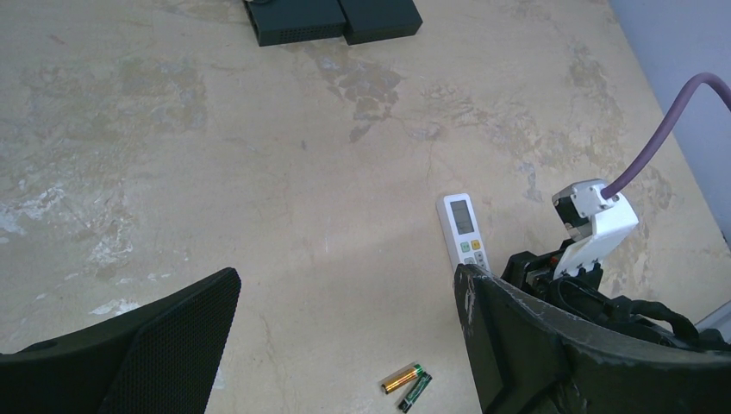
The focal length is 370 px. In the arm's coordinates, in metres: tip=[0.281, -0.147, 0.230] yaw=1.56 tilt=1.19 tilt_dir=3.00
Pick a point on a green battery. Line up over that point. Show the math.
Green battery: pixel (425, 379)
Going straight down, the gripper lands at: (287, 306)
Gap right in the picture ≈ 0.139 m
Gap up in the picture ≈ -0.067 m
Picture right, in the arm's axes = (cos(yaw), sin(yaw)) = (cos(1.56), sin(1.56)) = (0.011, 1.000)
Picture up, in the arm's axes = (-sin(yaw), cos(yaw)) = (-1.000, 0.011)
Move = gap right * picture right + gap up * picture up = 0.139 * (0.011, 1.000) + (-0.067) * (-1.000, 0.011) = (0.069, 0.138) m
New position = tip + move = (0.281, -0.147) + (0.069, 0.138) = (0.350, -0.009) m
Distance to move = sqrt(0.069^2 + 0.138^2) = 0.154 m
Lined up to begin with (within 0.02 m)? 0.154 >= 0.02, so no
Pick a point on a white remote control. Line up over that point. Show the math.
White remote control: pixel (465, 246)
Going straight down, the gripper lands at: (287, 306)
Gap right in the picture ≈ 0.190 m
Gap up in the picture ≈ 0.069 m
Picture right, in the arm's axes = (cos(yaw), sin(yaw)) = (cos(1.56), sin(1.56)) = (0.011, 1.000)
Picture up, in the arm's axes = (-sin(yaw), cos(yaw)) = (-1.000, 0.011)
Move = gap right * picture right + gap up * picture up = 0.190 * (0.011, 1.000) + 0.069 * (-1.000, 0.011) = (-0.067, 0.191) m
New position = tip + move = (0.281, -0.147) + (-0.067, 0.191) = (0.214, 0.044) m
Distance to move = sqrt((-0.067)^2 + 0.191^2) = 0.202 m
Lined up to begin with (within 0.02 m)? 0.202 >= 0.02, so no
